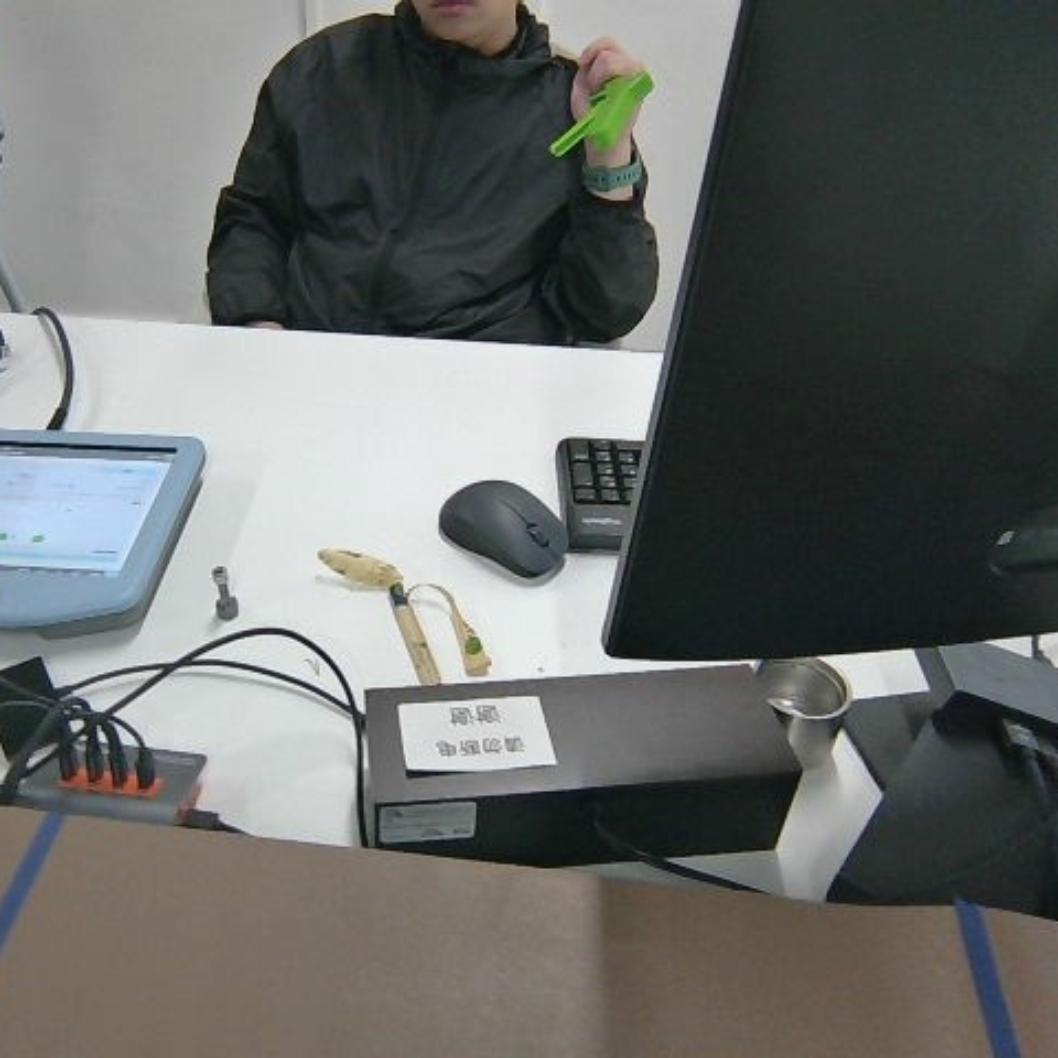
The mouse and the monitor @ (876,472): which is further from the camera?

the mouse

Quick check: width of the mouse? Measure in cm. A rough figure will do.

about 6 centimetres

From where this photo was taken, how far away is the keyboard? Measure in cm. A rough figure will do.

about 84 centimetres

